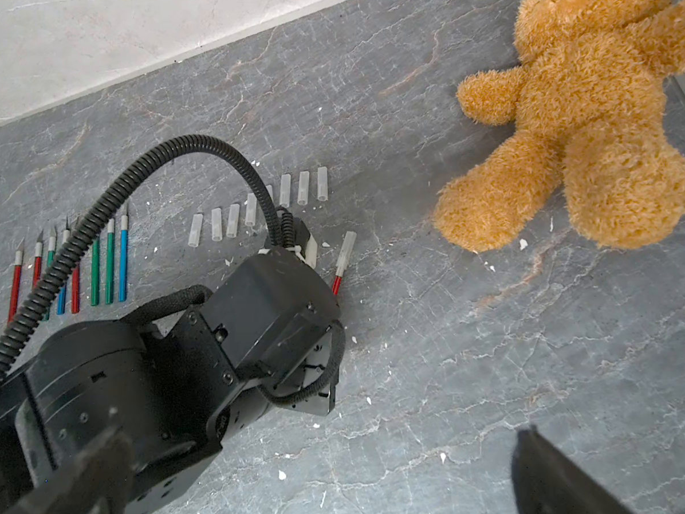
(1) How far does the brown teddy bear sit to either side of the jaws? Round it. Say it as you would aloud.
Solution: right by twenty-five centimetres
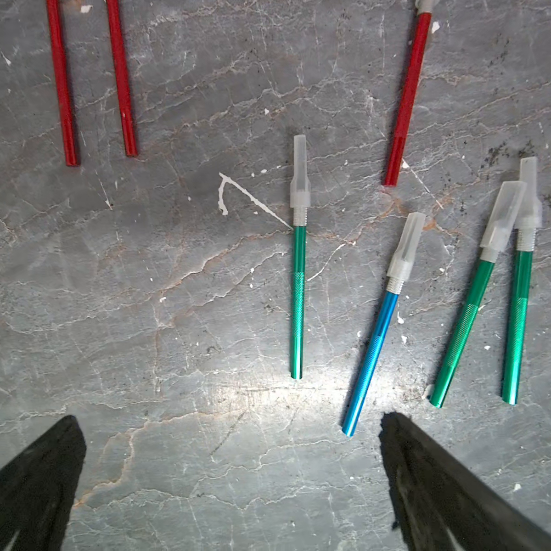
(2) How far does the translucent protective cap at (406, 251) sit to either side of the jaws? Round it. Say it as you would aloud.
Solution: right by eleven centimetres
